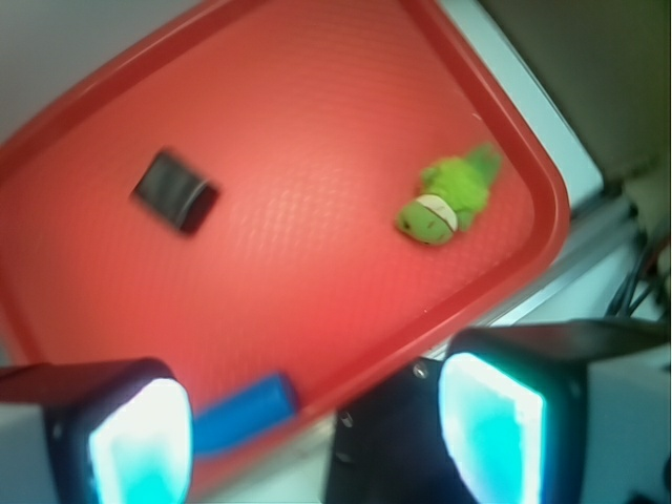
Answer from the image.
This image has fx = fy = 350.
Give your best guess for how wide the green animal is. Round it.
5cm

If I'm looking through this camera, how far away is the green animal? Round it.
22cm

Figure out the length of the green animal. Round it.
7cm

